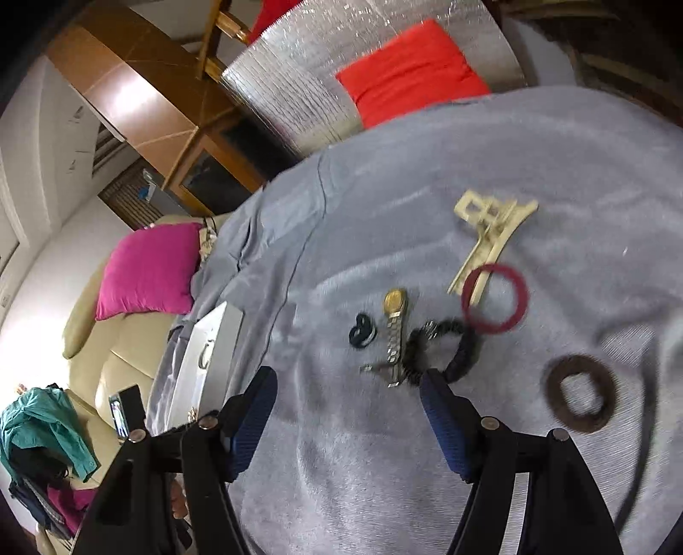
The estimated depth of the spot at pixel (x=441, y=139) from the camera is thirty-nine centimetres.
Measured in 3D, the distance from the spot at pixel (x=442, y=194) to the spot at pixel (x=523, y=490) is thirty-one centimetres.
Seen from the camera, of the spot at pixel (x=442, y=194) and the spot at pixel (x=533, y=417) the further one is the spot at pixel (x=442, y=194).
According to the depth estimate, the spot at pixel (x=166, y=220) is ninety-one centimetres from the camera.
